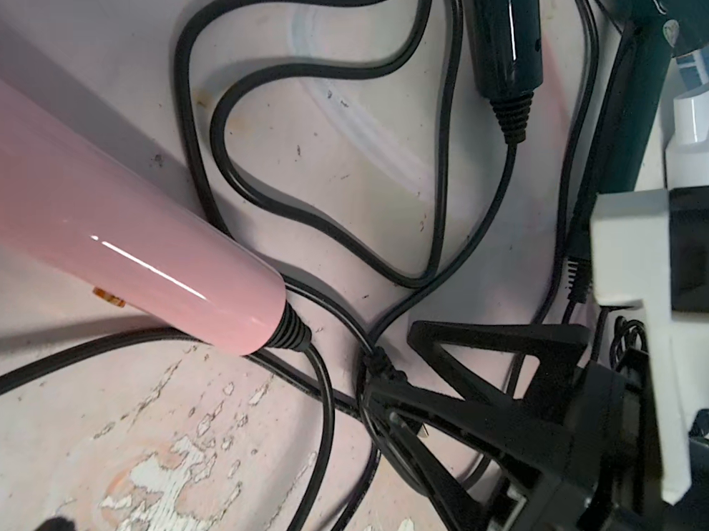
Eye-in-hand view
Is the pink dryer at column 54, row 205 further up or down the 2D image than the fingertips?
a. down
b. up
b

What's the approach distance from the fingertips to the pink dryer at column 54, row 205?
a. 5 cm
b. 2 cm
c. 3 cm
a

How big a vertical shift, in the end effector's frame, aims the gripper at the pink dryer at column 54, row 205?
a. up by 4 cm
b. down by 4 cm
a

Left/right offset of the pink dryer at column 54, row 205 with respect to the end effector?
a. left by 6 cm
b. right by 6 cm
a

